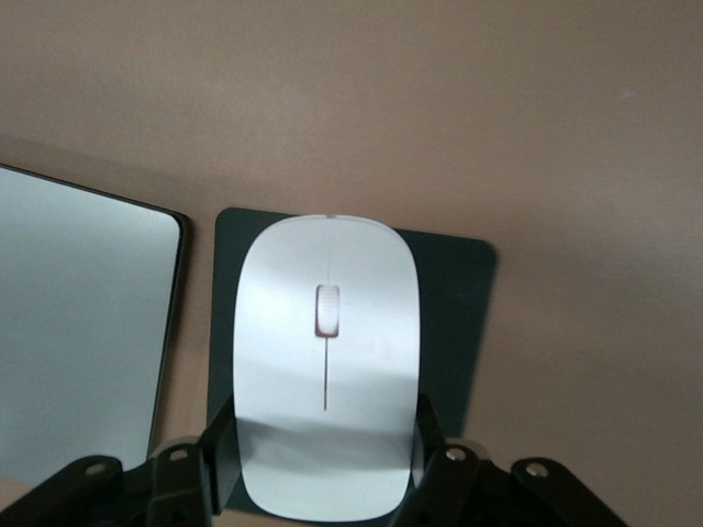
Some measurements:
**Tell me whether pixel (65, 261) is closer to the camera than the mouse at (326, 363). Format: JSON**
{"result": false}

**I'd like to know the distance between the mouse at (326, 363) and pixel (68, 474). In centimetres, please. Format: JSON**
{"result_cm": 7.3}

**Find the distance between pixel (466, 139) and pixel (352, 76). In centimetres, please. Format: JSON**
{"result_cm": 7.1}

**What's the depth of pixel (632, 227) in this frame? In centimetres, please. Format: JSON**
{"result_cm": 23.3}

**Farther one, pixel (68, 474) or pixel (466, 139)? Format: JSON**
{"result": "pixel (466, 139)"}

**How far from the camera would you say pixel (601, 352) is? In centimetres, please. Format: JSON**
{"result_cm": 24.9}

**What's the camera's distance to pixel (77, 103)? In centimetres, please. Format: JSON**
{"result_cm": 24.8}

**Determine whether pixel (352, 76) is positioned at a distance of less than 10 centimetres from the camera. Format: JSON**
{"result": false}

